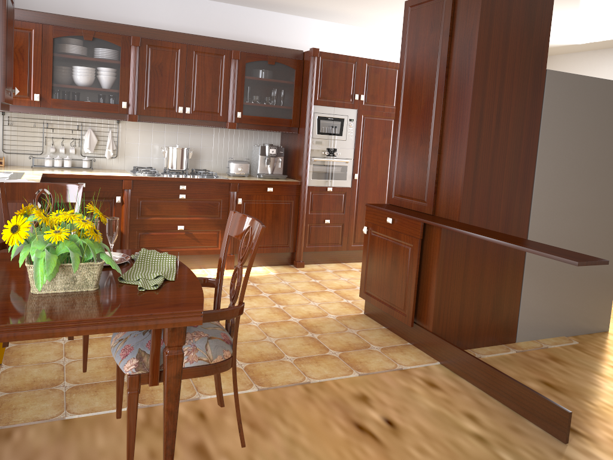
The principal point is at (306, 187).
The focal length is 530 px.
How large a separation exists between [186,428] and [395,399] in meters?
1.00

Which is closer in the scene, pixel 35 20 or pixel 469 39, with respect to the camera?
pixel 469 39

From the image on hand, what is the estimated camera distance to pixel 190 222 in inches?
180

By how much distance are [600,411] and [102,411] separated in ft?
7.71

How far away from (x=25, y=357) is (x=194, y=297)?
176 cm

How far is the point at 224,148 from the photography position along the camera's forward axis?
5220 mm

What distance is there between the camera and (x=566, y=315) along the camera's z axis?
142 inches

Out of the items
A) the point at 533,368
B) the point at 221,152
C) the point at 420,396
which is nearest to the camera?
the point at 420,396

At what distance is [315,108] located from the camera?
4.96 meters

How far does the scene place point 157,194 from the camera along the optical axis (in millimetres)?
4430

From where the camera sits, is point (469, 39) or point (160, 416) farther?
point (469, 39)

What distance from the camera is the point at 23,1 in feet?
14.3

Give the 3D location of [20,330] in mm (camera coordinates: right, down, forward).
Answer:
(-664, 330, 1226)

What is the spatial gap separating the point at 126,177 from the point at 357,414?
2744 mm

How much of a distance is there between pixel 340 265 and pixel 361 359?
7.30 feet

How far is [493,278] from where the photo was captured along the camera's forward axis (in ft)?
10.8

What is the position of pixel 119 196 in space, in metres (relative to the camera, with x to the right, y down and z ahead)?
(-1.52, 0.07, 4.30)

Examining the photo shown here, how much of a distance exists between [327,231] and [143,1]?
8.88 ft

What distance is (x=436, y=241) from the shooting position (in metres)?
3.11

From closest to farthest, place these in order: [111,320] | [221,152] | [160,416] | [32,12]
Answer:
[111,320] → [160,416] → [32,12] → [221,152]

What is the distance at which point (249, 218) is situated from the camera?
1.86 m

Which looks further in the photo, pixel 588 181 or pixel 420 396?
pixel 588 181

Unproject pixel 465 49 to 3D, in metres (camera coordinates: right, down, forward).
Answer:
(0.93, -0.81, 3.10)
